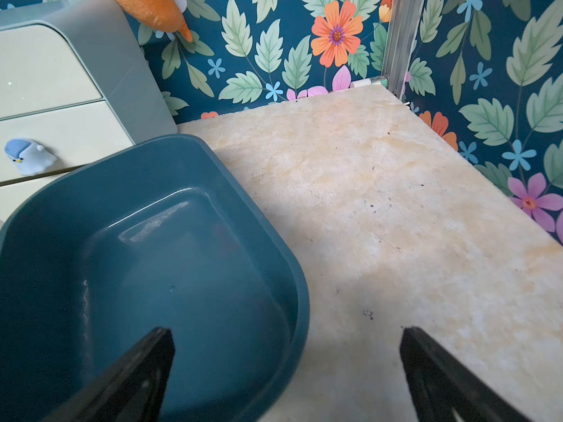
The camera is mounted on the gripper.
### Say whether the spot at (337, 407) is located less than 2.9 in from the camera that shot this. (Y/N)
N

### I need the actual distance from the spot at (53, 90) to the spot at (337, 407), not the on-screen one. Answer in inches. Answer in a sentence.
The vector from the spot at (53, 90) to the spot at (337, 407) has a length of 12.1 in.

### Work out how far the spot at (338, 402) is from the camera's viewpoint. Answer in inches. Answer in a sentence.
Seen from the camera, the spot at (338, 402) lies at a depth of 5.7 in.

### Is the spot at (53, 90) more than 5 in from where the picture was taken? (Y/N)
Y

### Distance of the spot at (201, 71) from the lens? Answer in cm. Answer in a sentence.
The distance from the camera to the spot at (201, 71) is 37.8 cm.

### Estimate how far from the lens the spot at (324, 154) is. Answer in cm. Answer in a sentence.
In this image, the depth of the spot at (324, 154) is roughly 30.2 cm.

